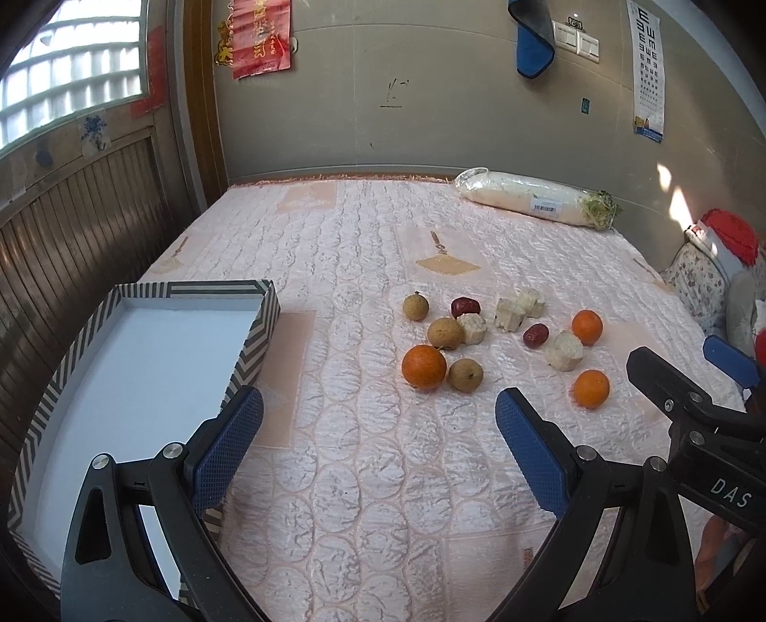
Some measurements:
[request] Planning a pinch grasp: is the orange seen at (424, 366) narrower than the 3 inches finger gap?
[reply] yes
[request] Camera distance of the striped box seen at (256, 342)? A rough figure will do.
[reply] around 8 inches
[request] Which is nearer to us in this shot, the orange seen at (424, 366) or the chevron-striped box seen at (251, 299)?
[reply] the orange
